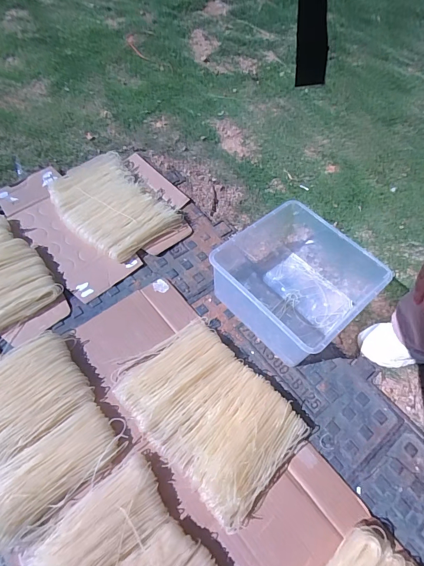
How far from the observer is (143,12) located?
1.570m

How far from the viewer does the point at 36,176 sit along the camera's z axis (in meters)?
1.000

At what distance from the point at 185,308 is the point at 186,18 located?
149.4 cm

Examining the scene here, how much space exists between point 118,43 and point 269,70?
64.1cm

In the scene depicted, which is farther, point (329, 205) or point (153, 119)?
point (153, 119)

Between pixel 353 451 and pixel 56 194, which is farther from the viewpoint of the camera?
pixel 56 194

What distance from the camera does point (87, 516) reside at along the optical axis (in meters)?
0.560

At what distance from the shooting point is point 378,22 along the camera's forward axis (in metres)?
1.728

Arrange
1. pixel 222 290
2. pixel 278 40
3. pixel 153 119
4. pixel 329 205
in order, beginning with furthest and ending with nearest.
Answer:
pixel 278 40
pixel 153 119
pixel 329 205
pixel 222 290

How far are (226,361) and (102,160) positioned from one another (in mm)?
697

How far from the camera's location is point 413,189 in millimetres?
1099

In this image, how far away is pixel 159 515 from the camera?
576mm

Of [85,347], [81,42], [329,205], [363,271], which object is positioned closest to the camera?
[85,347]

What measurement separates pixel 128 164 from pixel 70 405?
0.720 m

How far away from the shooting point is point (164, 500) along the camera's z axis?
2.013ft

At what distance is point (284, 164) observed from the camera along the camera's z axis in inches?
45.78

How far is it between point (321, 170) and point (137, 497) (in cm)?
105.1

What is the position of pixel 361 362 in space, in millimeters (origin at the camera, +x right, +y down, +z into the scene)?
(340, 180, 783)

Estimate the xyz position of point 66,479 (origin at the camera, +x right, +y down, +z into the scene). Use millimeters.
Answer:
(-251, 339, 597)

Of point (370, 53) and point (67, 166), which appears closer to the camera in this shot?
point (67, 166)

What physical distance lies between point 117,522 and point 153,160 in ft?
3.100

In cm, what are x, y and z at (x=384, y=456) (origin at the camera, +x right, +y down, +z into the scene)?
(34.0, 34.2, 68.1)

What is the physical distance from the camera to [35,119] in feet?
3.909
